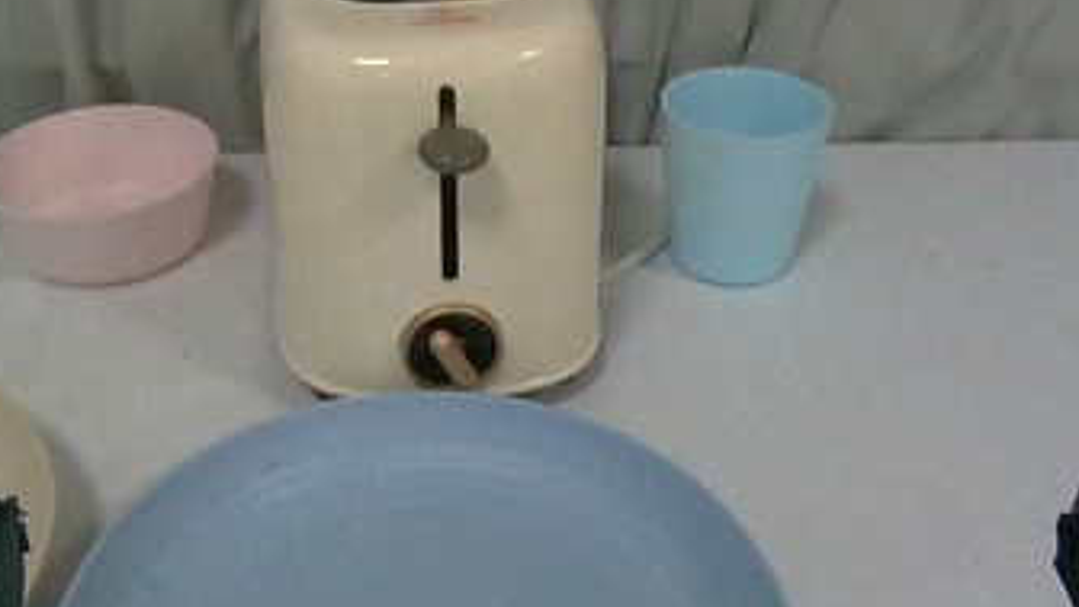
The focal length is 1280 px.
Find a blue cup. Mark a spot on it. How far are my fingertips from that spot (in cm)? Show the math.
Where the fingertips would meet: pixel (490, 508), depth ≈ 10.0 cm
Blue cup: pixel (756, 107), depth ≈ 61.6 cm
Ahead = object depth − fingertip depth = 61.6 − 10.0 = 51.6 cm
Right of the fingertips ≈ 16.8 cm
Down from the fingertips ≈ -7.7 cm
Distance = √(ahead² + right² + down²) = √(51.6² + 16.8² + (-7.7)²) = 54.8 cm
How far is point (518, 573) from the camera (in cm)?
44.2
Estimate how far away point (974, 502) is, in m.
0.474
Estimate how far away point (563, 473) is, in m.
0.472
